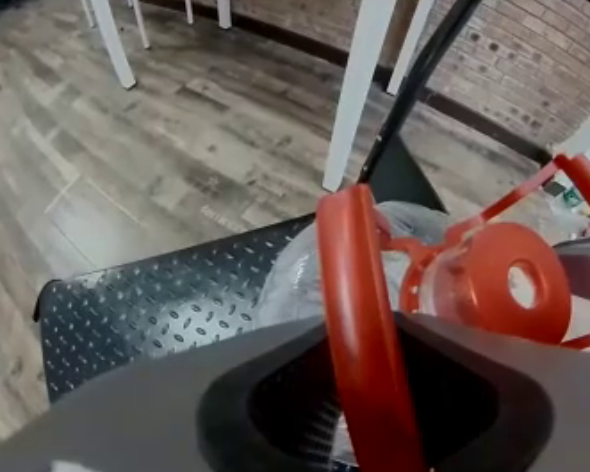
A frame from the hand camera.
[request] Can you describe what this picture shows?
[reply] A gripper is at a red loop beside a clear, plastic-looking object on a black diamond-textured platform, with white legs, a wood-look floor and a brick-patterned wall behind.
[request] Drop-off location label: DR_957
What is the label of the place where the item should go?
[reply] DR_957
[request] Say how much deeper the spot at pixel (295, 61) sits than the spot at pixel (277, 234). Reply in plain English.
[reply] The additional distance from the camera to the spot at pixel (295, 61), beyond the spot at pixel (277, 234), is 0.535 m.
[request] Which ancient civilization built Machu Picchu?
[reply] The Inca
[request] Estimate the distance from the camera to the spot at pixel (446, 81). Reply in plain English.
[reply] The distance from the camera to the spot at pixel (446, 81) comes out to 0.964 m.
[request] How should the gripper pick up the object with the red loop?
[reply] Close the jaws firmly around the red loop and lift slowly, keeping it steady.
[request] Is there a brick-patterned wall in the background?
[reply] Yes, there is.
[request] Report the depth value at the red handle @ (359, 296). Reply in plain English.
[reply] The red handle @ (359, 296) lies at roughly 0.076 m from the camera.
